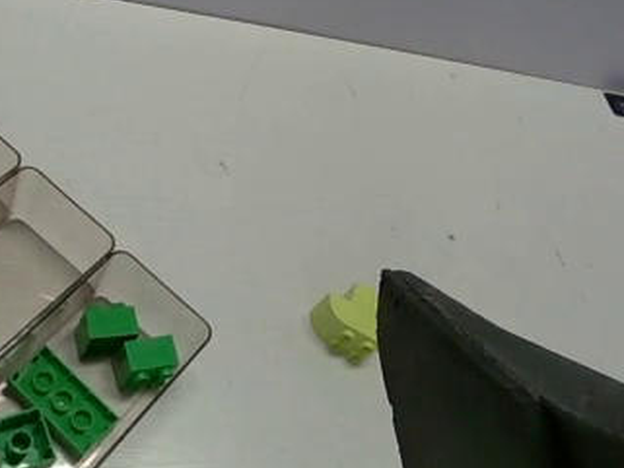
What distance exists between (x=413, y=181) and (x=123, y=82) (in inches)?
10.38

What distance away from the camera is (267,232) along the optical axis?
584 millimetres

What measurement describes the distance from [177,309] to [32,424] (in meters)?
0.11

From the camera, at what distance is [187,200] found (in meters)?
0.57

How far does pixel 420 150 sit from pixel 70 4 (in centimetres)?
33.5

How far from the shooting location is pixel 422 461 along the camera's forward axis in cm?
12.5

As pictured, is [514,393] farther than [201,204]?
No

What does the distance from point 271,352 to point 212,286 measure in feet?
0.20

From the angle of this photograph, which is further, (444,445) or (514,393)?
(444,445)

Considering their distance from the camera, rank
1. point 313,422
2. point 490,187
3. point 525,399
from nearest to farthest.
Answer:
point 525,399 < point 313,422 < point 490,187

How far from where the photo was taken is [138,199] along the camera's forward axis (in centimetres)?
54.9

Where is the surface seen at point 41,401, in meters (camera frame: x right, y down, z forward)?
(-0.157, 0.098, 0.431)

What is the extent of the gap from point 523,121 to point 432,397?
0.72m

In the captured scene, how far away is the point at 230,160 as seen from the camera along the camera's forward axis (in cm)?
60.5

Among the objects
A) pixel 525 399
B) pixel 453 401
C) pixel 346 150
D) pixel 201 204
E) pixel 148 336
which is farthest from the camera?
pixel 346 150

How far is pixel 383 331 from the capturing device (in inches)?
5.84

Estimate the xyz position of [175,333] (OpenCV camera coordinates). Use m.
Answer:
(-0.084, 0.061, 0.466)

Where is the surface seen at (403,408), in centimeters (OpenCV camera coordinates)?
(1.5, 3.0, 13.5)

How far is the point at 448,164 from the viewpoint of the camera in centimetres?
71.7

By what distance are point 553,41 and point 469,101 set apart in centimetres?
11.5

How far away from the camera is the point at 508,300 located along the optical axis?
65.8 centimetres

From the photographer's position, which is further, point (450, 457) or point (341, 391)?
point (341, 391)

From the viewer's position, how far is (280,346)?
53.8 centimetres
